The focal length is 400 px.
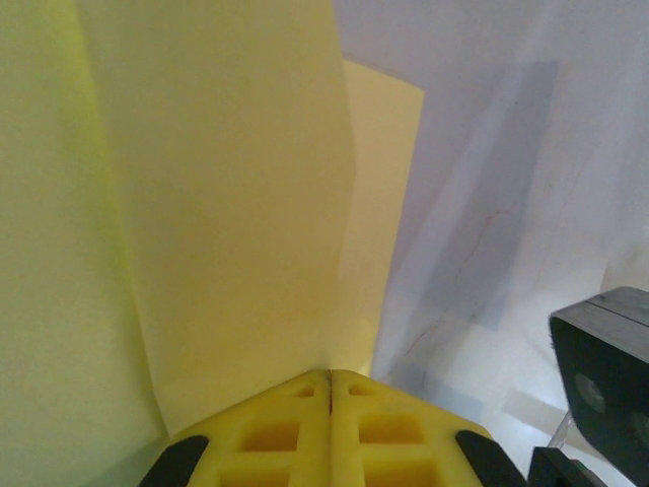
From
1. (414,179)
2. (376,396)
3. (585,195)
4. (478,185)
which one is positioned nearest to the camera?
(376,396)

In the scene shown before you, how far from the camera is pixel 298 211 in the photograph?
0.076 m

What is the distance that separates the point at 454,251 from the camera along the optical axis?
13.4 cm

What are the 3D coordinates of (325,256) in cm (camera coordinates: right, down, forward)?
(0.0, 0.3, 8.5)

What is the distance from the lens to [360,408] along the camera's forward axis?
7.2 cm

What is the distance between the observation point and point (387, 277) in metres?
0.106

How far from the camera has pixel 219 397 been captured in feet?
0.237

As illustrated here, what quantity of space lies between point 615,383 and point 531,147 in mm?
109

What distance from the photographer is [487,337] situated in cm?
18.4

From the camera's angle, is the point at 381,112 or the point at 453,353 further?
the point at 453,353

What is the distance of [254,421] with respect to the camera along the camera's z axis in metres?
0.071

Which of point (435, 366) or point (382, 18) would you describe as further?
point (435, 366)

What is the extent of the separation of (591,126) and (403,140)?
0.219 meters

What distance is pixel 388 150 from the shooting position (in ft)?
0.307

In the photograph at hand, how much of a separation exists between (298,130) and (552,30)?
14.4cm

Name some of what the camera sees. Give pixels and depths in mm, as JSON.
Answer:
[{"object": "paper", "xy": [223, 203], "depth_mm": 64}]

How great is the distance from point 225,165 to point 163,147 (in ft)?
0.034

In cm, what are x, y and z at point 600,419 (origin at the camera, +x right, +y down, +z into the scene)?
(7.3, 4.7, 10.5)
